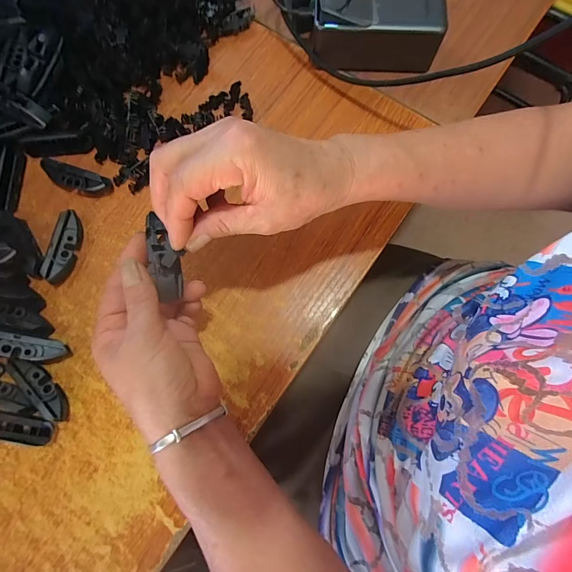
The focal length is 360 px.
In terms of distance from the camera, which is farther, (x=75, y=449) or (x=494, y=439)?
(x=75, y=449)

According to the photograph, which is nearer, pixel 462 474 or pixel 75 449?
pixel 462 474

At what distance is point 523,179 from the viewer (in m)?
0.270

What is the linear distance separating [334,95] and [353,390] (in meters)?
0.326

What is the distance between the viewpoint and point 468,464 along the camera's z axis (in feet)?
0.663

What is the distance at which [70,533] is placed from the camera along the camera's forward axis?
0.979 feet

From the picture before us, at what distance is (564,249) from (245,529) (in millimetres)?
269

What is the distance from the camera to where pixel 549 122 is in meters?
0.260

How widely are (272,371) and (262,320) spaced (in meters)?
0.047

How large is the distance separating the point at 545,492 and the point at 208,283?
11.11 inches

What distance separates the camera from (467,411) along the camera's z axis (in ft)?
0.701

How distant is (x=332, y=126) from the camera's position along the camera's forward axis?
1.250 feet

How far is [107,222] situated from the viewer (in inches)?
14.31

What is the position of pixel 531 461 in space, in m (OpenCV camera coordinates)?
(0.124, 0.089, 0.182)

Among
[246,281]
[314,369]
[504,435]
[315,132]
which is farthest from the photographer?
[314,369]

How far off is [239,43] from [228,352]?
0.345m

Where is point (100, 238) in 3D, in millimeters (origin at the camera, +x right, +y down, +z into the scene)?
(-186, -48, 360)

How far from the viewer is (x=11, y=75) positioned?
36.6cm

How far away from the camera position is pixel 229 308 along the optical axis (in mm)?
340

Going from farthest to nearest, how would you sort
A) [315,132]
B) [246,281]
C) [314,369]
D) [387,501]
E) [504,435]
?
[314,369] → [315,132] → [246,281] → [387,501] → [504,435]

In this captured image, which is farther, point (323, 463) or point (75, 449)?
point (323, 463)

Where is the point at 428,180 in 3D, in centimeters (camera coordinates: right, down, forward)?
(10.2, -7.5, 25.6)

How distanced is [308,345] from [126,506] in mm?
205
